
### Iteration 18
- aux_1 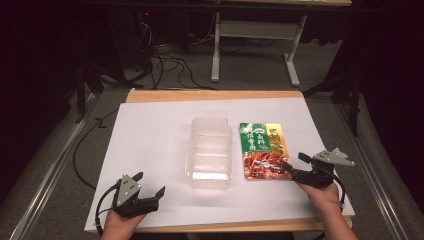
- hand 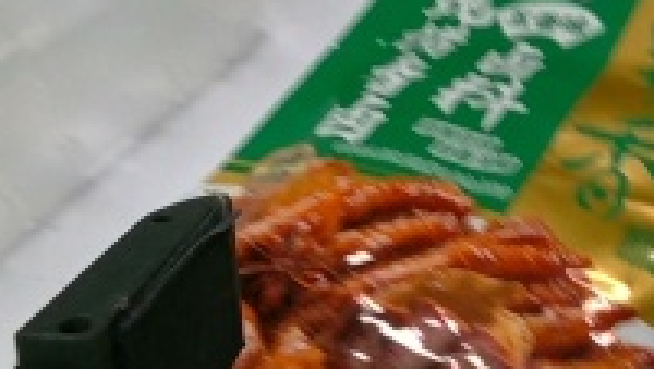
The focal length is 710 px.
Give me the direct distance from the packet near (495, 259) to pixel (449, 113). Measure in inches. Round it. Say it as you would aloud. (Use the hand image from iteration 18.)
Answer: Three inches.

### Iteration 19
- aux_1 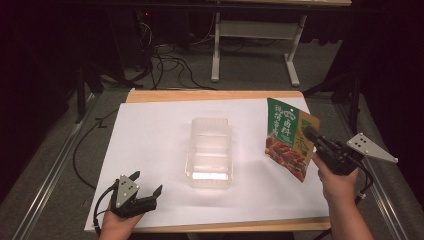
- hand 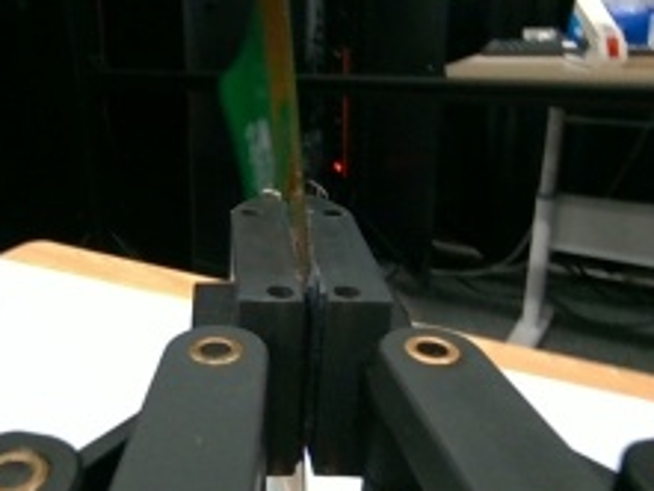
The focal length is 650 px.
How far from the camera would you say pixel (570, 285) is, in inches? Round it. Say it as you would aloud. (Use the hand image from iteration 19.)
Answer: Seventy-nine inches.
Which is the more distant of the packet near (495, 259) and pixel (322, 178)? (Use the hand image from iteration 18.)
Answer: Pixel (322, 178).
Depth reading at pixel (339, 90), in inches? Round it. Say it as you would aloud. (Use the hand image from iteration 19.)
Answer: Forty-six inches.
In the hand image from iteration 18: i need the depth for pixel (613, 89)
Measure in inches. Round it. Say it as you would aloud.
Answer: Eight inches.
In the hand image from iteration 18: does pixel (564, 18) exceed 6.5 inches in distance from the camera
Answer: Yes.
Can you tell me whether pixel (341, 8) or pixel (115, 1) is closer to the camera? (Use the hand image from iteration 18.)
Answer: Pixel (115, 1).
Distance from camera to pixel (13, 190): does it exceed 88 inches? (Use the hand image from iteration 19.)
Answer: No.
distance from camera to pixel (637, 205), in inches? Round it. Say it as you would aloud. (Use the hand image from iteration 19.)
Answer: Sixty-five inches.
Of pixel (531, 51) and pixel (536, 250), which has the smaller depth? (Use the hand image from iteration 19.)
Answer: Pixel (531, 51).
